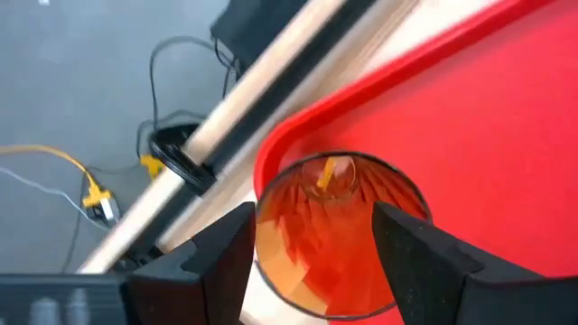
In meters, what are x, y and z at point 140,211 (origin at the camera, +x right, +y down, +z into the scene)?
(-0.164, 0.051, 0.317)

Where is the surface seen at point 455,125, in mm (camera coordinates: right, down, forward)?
(160, -38, 282)

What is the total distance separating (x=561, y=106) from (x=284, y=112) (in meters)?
0.260

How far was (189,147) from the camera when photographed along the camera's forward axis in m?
0.296

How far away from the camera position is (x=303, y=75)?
286mm

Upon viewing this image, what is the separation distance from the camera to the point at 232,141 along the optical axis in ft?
0.965

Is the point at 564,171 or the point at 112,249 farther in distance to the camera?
the point at 112,249

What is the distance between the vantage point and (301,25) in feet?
0.884

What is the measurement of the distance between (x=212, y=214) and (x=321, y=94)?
0.173m

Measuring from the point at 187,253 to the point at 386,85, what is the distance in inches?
9.93

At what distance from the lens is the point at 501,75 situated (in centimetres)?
27.1

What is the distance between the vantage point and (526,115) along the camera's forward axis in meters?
0.274

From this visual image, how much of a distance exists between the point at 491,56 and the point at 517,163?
0.351ft

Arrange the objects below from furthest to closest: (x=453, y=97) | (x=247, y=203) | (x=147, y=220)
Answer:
(x=147, y=220)
(x=453, y=97)
(x=247, y=203)

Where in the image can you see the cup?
(339, 238)

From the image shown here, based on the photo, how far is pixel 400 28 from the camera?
0.272 m

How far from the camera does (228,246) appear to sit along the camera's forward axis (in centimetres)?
7.1
